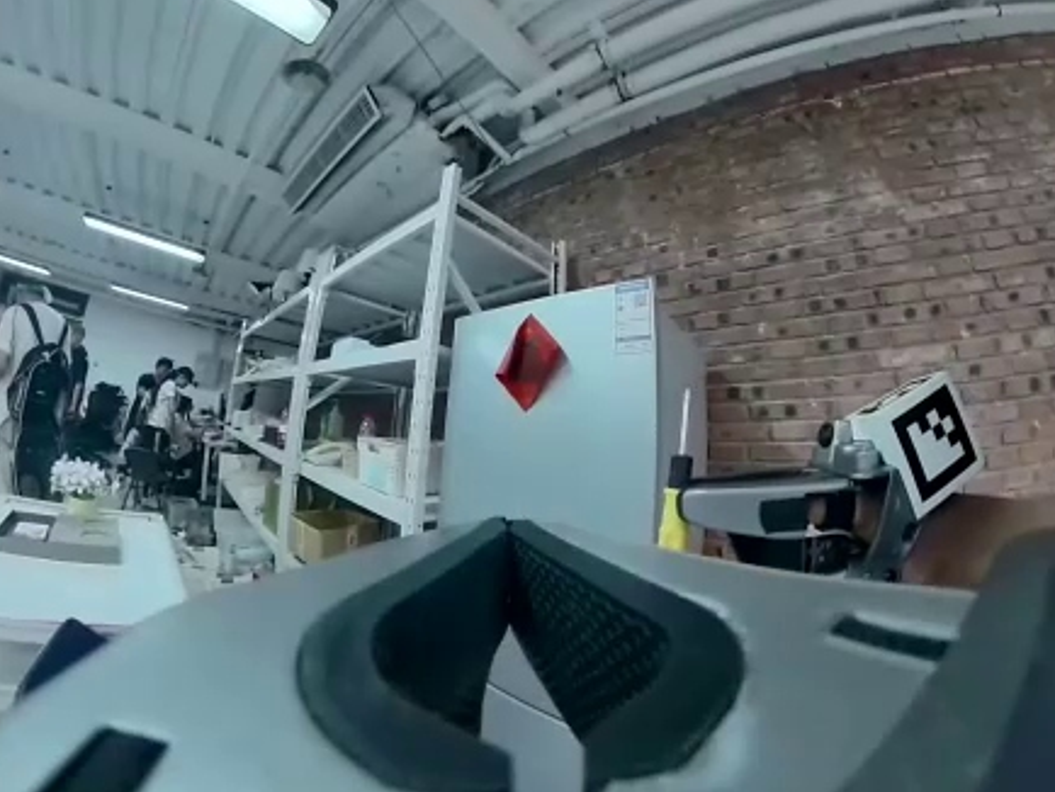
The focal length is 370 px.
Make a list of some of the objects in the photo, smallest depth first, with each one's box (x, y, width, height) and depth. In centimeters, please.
white refrigerator: [440, 279, 265, 265]; 62.2 cm
red paper decoration: [496, 316, 68, 95]; 73.7 cm
white metal shelf: [229, 165, 337, 394]; 99.5 cm
cardboard box: [289, 510, 90, 51]; 117.7 cm

